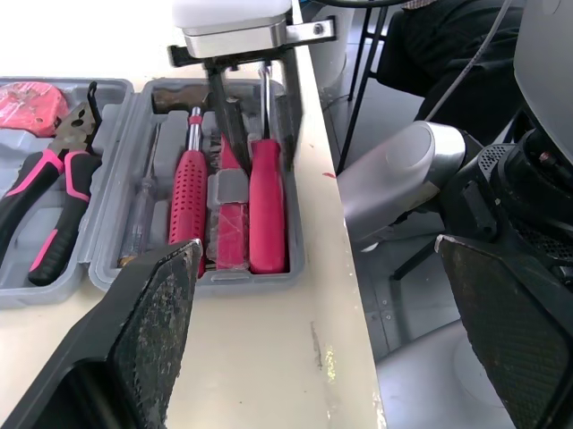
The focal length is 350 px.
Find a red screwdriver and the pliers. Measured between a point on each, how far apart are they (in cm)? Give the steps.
Red screwdriver: pixel (190, 183), depth ≈ 22.7 cm
Pliers: pixel (68, 155), depth ≈ 23.0 cm
Offset across the image ≈ 8.4 cm
Depth offset = 23.0 - 22.7 = 0.3 cm
Distance = sqrt(offset across the image^2 + depth offset^2) = sqrt(8.4^2 + 0.3^2) = 8.4 cm
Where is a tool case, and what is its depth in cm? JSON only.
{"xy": [122, 143], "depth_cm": 24.2}
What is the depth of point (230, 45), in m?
0.16
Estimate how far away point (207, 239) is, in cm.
21.4
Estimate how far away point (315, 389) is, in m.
0.18
